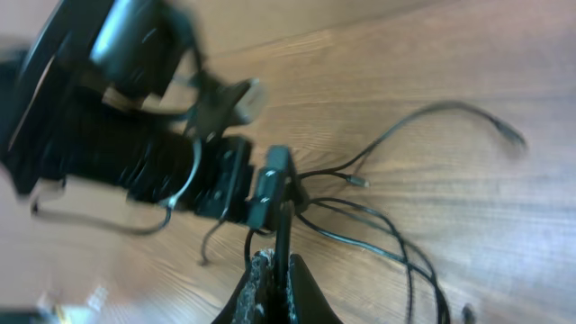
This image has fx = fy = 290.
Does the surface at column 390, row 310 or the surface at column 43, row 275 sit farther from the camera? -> the surface at column 43, row 275
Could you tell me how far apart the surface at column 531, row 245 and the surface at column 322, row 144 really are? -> around 28.6 cm
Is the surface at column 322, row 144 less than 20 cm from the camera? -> nope
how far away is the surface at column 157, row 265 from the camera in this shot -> around 65.5 cm
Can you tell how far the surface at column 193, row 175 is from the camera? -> around 21.1 cm
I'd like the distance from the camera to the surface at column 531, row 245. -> around 27.2 cm
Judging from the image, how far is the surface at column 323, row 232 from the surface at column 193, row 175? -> around 25.4 cm
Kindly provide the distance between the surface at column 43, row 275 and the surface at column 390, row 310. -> around 82.6 cm
